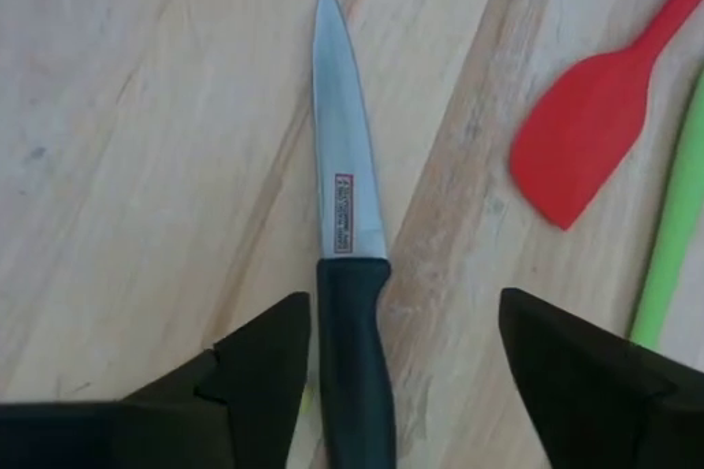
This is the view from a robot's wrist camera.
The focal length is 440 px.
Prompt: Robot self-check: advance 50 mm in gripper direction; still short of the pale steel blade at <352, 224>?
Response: no

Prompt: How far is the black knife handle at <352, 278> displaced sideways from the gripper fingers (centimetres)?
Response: left by 1.2

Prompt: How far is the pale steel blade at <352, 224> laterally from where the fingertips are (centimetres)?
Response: left by 1.3

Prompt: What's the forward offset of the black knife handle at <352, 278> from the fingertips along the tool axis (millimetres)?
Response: 12

